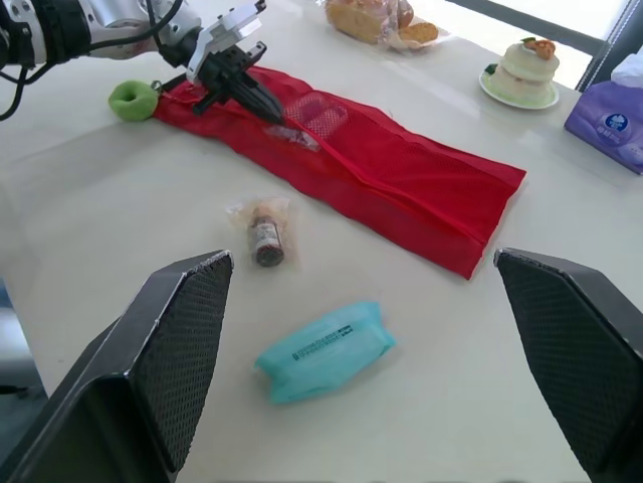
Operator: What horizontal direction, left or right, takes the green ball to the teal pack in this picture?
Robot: Right
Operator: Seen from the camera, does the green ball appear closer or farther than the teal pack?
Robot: Farther
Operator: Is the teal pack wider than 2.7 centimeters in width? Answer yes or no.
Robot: Yes
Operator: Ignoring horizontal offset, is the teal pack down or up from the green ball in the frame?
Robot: Down
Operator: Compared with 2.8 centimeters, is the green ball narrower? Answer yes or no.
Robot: No
